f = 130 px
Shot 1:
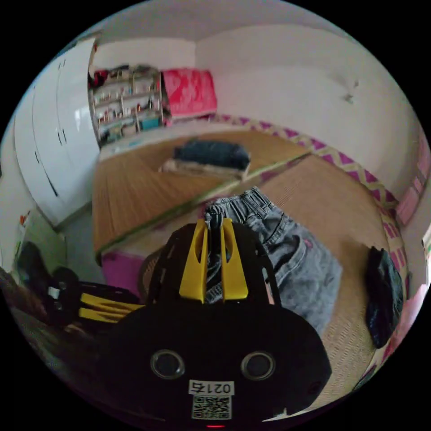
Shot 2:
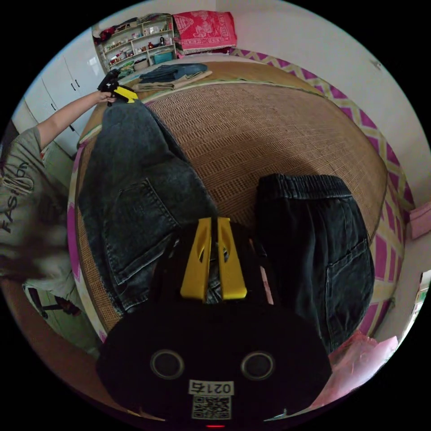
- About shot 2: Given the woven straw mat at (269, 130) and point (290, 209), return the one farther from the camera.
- The woven straw mat at (269, 130)
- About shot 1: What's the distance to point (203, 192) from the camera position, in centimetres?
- ~49 centimetres
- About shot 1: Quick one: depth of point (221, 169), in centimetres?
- ~57 centimetres
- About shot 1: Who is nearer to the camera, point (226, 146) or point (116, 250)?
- Point (116, 250)
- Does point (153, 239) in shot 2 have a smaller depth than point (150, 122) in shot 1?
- Yes
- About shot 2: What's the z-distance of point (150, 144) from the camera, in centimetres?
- ~32 centimetres
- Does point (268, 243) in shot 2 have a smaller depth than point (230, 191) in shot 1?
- Yes
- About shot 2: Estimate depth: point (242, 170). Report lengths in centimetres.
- ~31 centimetres
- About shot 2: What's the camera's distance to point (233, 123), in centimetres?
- ~37 centimetres
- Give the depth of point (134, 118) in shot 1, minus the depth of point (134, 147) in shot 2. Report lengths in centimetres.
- 144 centimetres
